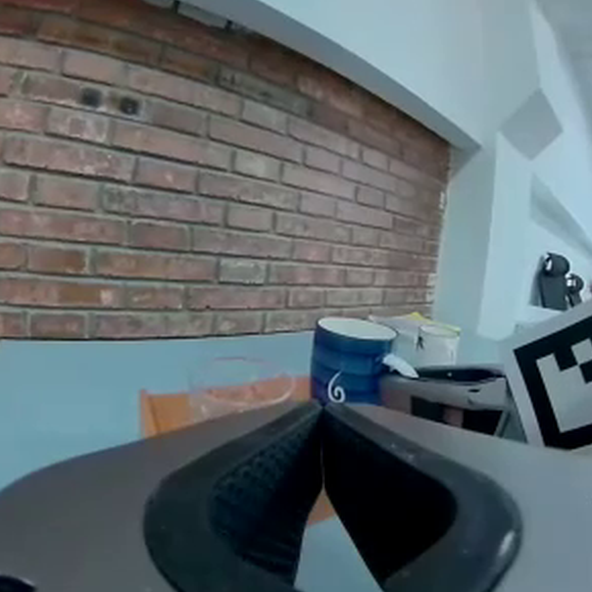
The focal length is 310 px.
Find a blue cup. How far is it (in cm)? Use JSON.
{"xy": [352, 352], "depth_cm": 23.7}
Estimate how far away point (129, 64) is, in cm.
46.6
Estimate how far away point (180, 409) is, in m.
0.245
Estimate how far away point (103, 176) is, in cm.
47.2
